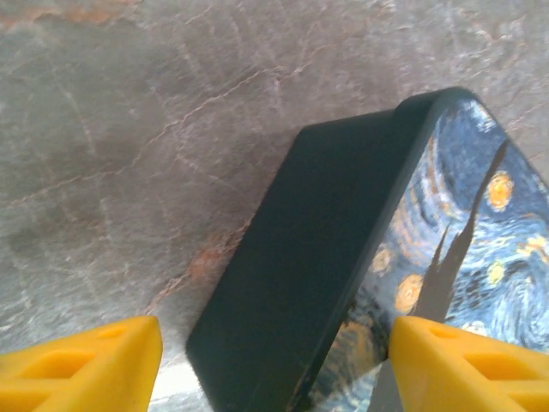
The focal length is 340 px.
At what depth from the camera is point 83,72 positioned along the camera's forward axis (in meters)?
0.115

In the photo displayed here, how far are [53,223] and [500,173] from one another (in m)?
0.150

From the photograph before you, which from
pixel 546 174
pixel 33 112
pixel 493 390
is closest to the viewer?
pixel 493 390

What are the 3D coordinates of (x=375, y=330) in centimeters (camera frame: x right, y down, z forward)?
(2.8, 3.2, 8.8)

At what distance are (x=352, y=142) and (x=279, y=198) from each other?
4.0cm

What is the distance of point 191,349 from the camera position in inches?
5.34

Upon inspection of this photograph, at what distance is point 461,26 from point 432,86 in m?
0.044

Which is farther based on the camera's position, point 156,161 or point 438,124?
point 156,161

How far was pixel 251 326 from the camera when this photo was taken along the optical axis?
10.8cm

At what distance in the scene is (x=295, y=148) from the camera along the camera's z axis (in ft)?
0.494

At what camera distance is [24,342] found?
11.6 centimetres

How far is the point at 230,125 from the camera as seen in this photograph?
0.142m

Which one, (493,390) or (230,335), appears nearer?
(493,390)

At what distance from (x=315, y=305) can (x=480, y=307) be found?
0.061 meters

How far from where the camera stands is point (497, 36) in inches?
8.62

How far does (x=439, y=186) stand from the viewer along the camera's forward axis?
0.308ft

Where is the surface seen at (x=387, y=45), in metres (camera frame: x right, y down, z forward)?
(0.062, -0.085, 0.177)

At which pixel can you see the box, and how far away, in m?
(317,257), 0.098 m
